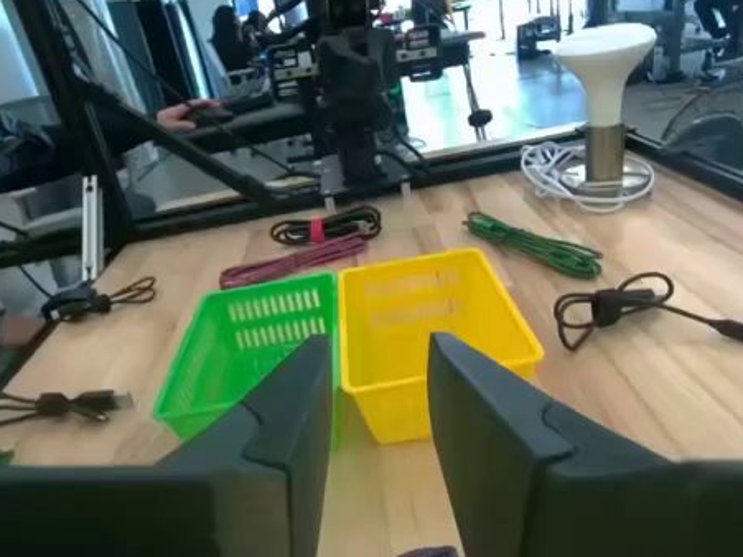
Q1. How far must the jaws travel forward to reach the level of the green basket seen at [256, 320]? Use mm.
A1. 301mm

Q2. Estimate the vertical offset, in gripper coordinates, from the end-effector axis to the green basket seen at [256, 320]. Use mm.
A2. down by 142mm

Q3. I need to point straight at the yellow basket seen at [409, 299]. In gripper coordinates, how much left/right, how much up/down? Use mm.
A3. right by 50mm; down by 121mm

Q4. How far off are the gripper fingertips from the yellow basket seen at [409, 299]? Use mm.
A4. 325mm

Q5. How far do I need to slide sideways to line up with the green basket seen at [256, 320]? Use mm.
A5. left by 75mm

